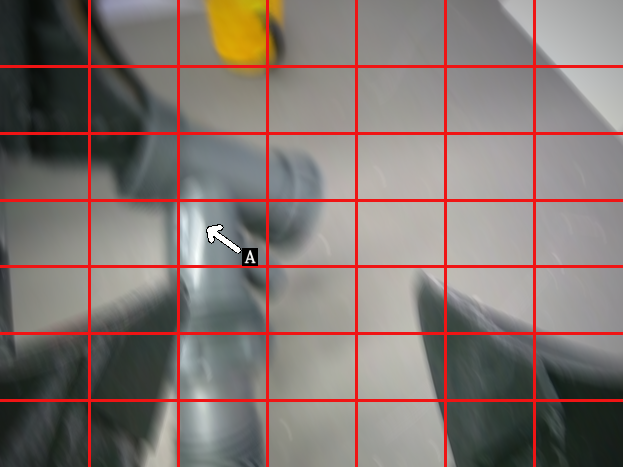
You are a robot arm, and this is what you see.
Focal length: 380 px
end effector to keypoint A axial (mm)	49
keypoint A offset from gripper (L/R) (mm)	left 49
